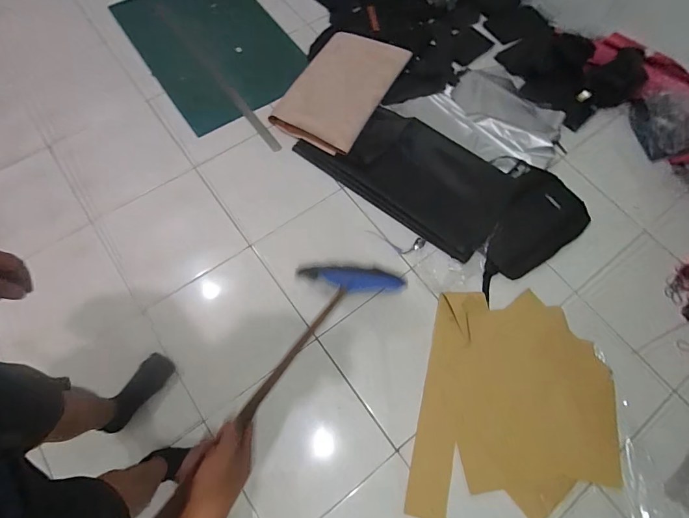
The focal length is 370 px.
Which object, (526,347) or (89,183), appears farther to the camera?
(89,183)

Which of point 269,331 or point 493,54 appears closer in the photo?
point 269,331

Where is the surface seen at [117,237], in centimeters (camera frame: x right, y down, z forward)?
(-79.6, -7.7, 129.4)

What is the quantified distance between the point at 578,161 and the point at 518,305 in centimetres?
65.1

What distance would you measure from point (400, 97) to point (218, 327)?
1.150 meters

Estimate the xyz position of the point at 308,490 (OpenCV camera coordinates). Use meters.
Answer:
(-0.102, 0.654, 1.039)

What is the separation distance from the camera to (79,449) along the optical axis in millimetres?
970

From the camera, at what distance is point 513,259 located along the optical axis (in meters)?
1.249

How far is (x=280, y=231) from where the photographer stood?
1316 millimetres

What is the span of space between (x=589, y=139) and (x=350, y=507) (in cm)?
153.9

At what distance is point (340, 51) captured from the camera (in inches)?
60.04

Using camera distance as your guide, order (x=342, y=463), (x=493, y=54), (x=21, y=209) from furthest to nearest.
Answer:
(x=493, y=54)
(x=21, y=209)
(x=342, y=463)

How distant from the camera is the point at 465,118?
1.426m

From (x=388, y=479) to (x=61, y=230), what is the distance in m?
1.341

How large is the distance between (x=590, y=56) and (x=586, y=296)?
998 mm

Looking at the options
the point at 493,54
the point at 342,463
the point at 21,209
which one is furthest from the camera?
the point at 493,54

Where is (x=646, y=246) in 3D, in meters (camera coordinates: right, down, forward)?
(1.045, -0.042, 1.274)

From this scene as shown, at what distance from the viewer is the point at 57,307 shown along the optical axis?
1.177 m

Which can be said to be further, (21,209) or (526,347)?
(21,209)

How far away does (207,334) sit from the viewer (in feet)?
3.861

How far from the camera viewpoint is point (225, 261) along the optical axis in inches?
49.55

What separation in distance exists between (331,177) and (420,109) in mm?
454

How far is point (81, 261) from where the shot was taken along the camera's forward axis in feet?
4.068
